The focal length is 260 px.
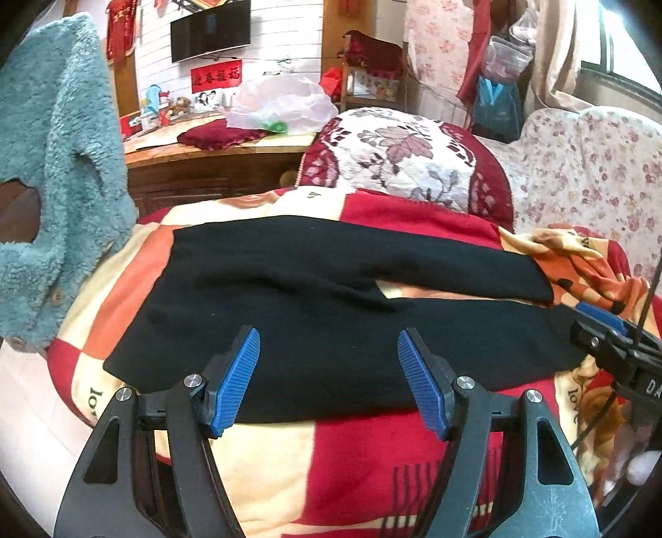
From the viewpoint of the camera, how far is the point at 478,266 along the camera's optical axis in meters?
0.31

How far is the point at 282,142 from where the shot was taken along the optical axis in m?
0.68

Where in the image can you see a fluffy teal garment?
[54,165]

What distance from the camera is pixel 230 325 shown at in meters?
0.22

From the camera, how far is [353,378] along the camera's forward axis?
0.625ft

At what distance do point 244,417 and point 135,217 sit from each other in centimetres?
38.8

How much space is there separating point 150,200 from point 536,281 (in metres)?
1.20

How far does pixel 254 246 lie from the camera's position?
0.30 meters

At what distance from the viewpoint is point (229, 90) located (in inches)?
62.25

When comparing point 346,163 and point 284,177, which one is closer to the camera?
point 346,163

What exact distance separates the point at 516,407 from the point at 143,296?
362 millimetres

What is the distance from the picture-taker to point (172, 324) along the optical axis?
224mm

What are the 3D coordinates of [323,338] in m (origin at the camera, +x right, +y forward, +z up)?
(-0.004, 0.218, -0.059)

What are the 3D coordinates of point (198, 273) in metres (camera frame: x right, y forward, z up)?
(-0.151, 0.270, -0.004)

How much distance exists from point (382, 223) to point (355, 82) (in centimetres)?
129.8

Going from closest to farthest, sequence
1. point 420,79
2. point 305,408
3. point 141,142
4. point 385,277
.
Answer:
point 305,408 → point 385,277 → point 141,142 → point 420,79

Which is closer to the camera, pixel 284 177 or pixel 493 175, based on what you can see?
pixel 493 175

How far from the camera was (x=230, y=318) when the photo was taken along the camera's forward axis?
22.9cm
